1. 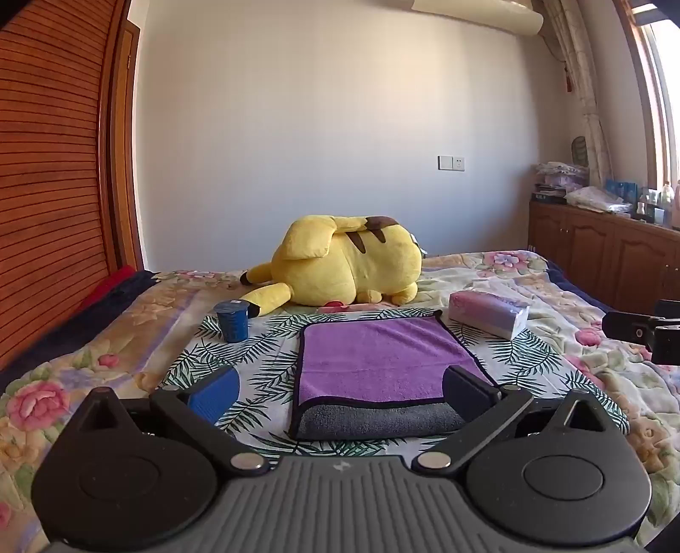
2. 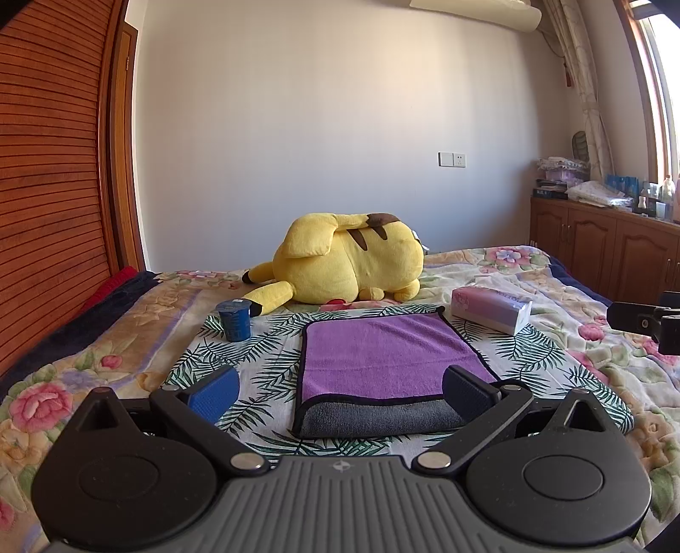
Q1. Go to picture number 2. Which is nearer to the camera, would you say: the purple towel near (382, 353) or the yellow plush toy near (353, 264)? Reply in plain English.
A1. That would be the purple towel.

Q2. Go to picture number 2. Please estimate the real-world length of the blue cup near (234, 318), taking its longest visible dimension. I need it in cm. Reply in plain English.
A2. I'd say 7.6 cm.

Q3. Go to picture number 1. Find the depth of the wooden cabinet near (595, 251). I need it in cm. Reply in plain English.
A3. The wooden cabinet near (595, 251) sits about 116.4 cm away.

